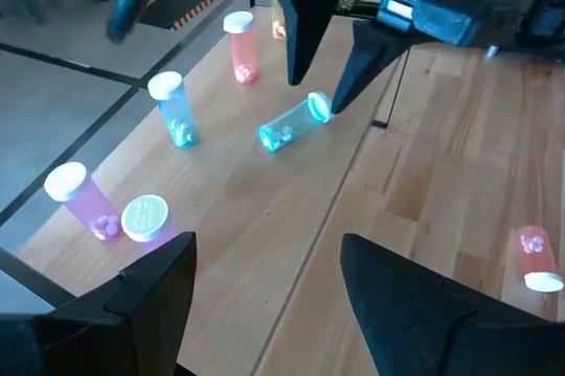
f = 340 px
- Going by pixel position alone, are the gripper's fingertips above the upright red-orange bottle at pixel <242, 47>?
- No.
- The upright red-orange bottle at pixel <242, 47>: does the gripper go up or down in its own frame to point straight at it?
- It's up.
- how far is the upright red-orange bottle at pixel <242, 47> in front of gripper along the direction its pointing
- About 24.1 cm, forward only.
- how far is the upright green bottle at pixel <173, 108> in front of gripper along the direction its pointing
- About 17.3 cm, forward only.
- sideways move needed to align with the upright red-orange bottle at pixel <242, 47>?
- Probably 1.3 cm left.
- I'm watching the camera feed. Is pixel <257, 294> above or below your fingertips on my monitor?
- Pixel <257, 294> appears below the fingertips in the picture.
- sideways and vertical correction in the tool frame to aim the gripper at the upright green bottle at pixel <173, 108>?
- It's 6.6 cm left and 2.6 cm up.
